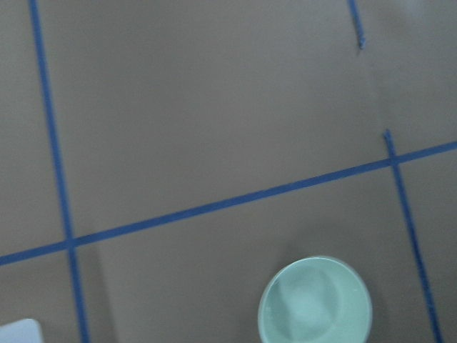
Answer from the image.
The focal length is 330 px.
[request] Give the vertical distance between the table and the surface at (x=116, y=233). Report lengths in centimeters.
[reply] 0.0
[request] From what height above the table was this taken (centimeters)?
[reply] 40.5
